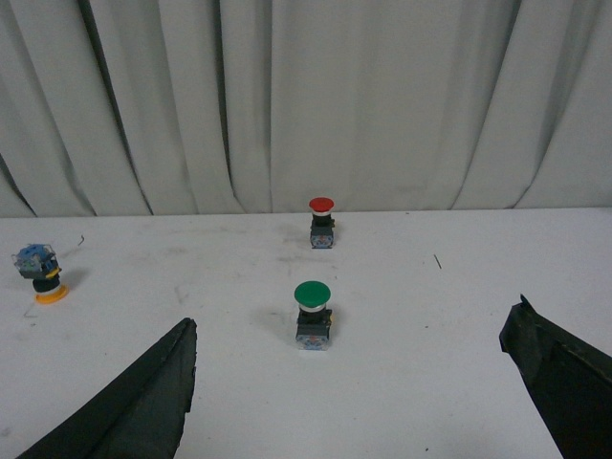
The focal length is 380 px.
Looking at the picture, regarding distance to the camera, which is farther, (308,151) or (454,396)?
(308,151)

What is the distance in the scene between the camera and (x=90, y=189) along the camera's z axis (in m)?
0.681

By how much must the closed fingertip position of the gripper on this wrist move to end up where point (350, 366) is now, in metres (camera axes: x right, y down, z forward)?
(0.040, 0.122, 0.313)

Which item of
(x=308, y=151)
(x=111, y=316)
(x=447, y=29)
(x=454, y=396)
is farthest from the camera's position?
(x=308, y=151)

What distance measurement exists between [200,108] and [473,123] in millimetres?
436

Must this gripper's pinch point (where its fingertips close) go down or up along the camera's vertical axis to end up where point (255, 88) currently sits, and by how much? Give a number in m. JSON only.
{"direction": "up", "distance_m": 0.244}

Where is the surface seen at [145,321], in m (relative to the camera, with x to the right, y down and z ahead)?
(-0.204, 0.111, 0.482)

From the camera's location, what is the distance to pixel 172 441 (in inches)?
3.36

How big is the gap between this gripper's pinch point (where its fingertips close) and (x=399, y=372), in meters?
0.343

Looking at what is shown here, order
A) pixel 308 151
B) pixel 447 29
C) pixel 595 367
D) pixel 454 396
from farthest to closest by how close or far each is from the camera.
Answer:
pixel 308 151 → pixel 447 29 → pixel 454 396 → pixel 595 367

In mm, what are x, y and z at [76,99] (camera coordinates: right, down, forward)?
(-354, -207, 582)

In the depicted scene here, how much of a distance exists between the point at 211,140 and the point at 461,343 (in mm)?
467

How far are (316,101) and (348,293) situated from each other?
0.293 m

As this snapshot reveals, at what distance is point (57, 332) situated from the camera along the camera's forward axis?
47.0cm

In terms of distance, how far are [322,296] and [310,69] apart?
343mm

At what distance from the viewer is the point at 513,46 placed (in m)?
0.538

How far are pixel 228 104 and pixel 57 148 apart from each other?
30.8 centimetres

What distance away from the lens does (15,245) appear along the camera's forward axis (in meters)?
0.644

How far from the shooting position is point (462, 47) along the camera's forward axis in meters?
0.547

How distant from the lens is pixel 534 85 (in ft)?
1.881

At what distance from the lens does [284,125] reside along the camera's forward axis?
60.4 centimetres

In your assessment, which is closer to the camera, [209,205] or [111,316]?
[111,316]

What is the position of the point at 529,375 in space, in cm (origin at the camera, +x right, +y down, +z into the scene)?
(5.4, 3.4, 9.2)

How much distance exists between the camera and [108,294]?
1.739ft

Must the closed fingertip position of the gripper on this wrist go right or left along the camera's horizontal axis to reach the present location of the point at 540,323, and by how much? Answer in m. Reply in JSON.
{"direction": "right", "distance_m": 0.047}

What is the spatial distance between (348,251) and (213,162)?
0.882ft

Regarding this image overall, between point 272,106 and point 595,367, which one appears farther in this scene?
point 272,106
